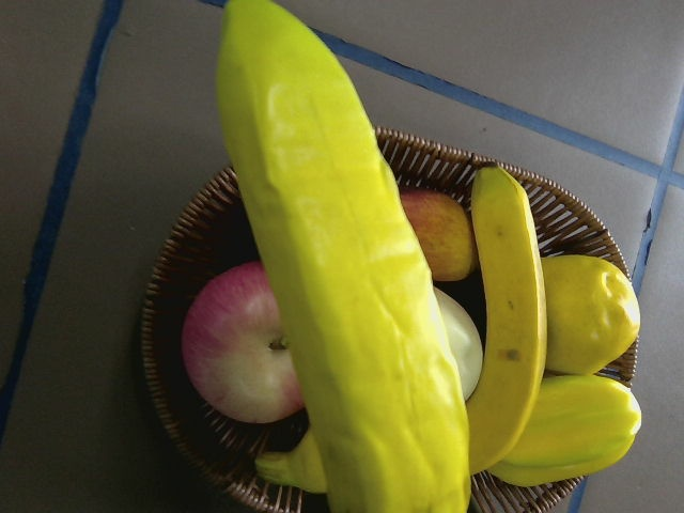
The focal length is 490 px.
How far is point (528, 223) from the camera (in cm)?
24.6
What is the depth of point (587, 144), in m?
0.37
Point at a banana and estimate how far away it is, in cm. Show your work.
Location: (499, 405)
Opposite edges: (504, 455), (511, 176)
Apparent span = √((511 - 504)² + (455 - 176)²) = 279 px
Real span ≈ 14.1 cm
Depth = focal length · real span / apparent span = 490 · 14.1 / 279 = 24.8 cm
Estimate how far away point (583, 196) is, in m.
0.37
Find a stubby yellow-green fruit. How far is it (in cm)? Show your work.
Location: (592, 305)
Opposite edges: (589, 255), (594, 372)
Apparent span = √((594 - 589)² + (372 - 255)²) = 117 px
Real span ≈ 6.5 cm
Depth = focal length · real span / apparent span = 490 · 6.5 / 117 = 27.2 cm
